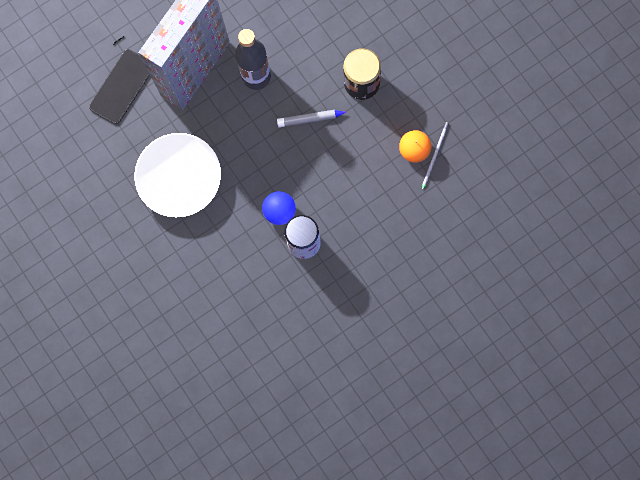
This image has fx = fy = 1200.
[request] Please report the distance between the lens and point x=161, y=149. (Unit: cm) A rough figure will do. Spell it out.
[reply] Two hundred forty-three centimetres
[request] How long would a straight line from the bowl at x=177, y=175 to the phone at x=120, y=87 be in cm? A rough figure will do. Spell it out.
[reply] Twenty-two centimetres
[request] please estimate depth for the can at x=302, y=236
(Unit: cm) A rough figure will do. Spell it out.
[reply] Two hundred twenty-eight centimetres
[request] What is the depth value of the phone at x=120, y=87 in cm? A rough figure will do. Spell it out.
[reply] Two hundred forty-seven centimetres
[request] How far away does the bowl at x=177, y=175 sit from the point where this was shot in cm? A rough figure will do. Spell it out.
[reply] Two hundred forty-three centimetres
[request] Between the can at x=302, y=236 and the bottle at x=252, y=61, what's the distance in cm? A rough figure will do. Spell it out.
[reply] Thirty-five centimetres
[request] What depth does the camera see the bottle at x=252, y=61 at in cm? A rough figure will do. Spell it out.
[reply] Two hundred thirty-one centimetres
